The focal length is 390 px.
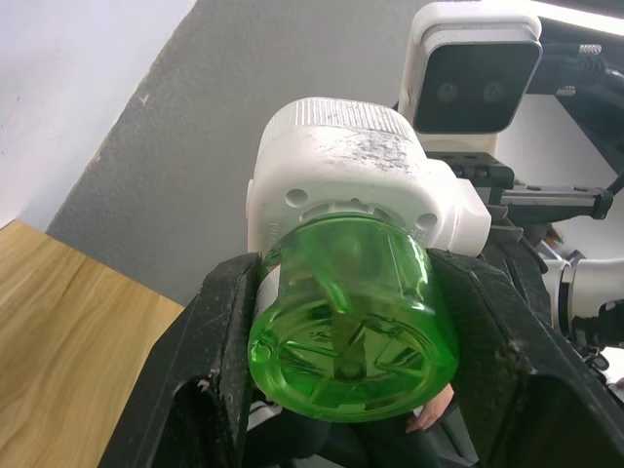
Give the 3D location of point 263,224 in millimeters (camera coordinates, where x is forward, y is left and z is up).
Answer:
(99, 12, 2)

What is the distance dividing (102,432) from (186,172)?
0.438 metres

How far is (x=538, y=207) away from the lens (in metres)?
0.182

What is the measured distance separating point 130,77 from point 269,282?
511 millimetres

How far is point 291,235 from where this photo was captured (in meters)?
0.089

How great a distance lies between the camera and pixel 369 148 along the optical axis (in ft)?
0.314

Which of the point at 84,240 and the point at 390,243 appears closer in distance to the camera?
the point at 390,243

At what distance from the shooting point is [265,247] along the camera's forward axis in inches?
4.06

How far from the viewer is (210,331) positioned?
2.55 inches

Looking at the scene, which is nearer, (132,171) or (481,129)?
(481,129)

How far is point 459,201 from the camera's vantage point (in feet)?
0.363

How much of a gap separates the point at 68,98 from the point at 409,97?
12.86 inches

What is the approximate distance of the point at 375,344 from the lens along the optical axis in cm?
7.5

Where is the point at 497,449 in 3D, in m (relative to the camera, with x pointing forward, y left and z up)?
(0.064, -0.032, -0.037)

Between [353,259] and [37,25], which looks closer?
[353,259]

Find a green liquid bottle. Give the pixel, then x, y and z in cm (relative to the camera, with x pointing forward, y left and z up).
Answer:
(351,331), at (7.3, -0.8, -1.9)

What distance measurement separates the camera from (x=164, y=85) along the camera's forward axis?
55.8cm

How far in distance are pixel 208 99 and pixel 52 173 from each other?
0.808 ft
